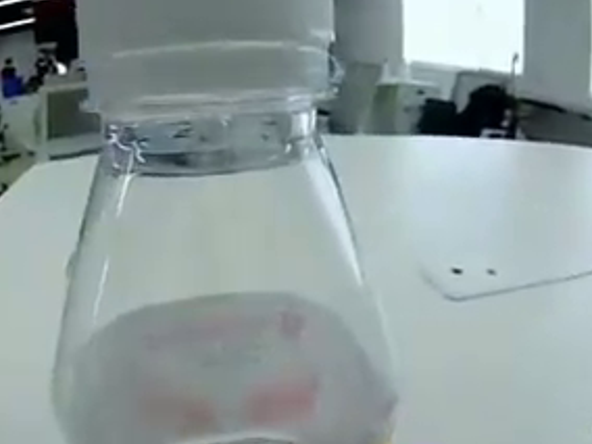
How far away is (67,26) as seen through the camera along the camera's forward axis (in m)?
2.476

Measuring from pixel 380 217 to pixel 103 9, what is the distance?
0.437 metres

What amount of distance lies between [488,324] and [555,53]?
3.013 meters

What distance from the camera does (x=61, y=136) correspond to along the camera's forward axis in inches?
79.10

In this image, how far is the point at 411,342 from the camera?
0.266m

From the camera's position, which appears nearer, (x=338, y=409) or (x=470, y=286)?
(x=338, y=409)

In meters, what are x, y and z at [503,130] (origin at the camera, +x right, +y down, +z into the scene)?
(1.258, -0.568, 2.414)

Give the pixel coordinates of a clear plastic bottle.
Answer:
[217, 363]

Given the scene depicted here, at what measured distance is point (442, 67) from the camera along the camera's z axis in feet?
11.874

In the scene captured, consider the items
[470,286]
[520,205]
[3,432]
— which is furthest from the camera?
[520,205]

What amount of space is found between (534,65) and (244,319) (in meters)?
3.347

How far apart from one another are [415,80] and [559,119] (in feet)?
4.585

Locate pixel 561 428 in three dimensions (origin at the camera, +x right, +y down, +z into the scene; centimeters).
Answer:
(15.2, 10.5, 19.1)

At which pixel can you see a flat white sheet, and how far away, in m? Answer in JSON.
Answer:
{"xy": [509, 267], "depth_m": 0.368}

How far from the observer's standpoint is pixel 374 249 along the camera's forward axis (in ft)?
1.290

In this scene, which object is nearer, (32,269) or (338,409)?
(338,409)

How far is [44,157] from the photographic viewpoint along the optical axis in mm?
1993

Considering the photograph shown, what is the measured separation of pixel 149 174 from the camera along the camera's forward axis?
55 mm

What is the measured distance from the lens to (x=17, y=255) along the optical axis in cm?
36.7
